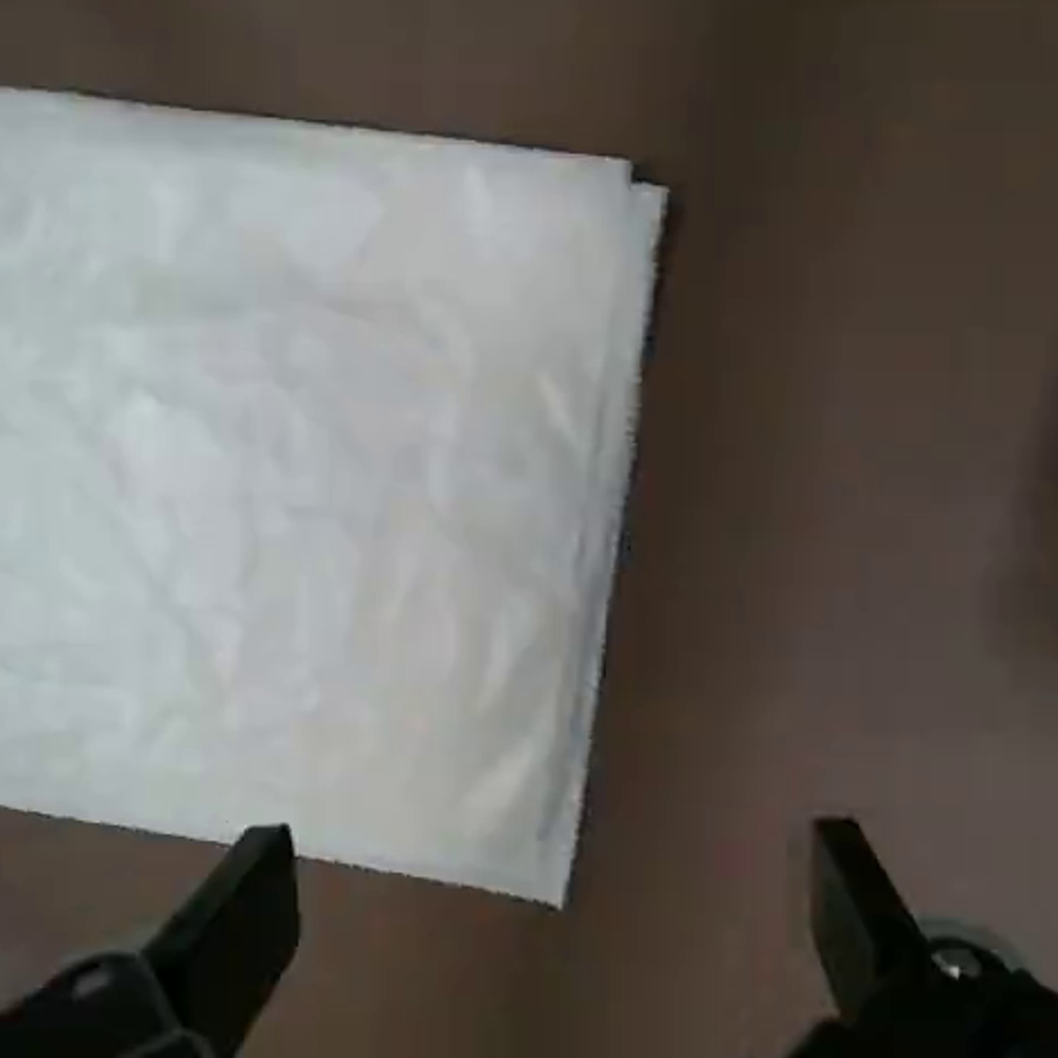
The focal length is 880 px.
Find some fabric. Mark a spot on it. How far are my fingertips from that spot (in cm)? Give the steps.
Where the fingertips would meet: at (560, 826), depth ~ 15.6 cm
Fabric: at (261, 401), depth ~ 54.9 cm
Ahead = object depth - fingertip depth = 54.9 - 15.6 = 39.3 cm
Right of the fingertips ~ -21.0 cm
Down from the fingertips ~ -12.9 cm
Total distance = sqrt(ahead**2 + right**2 + down**2) = sqrt(39.3**2 + (-21.0)**2 + (-12.9)**2) = 46.4 cm
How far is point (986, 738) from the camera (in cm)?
54.8
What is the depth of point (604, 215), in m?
0.52
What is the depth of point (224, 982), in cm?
11.4
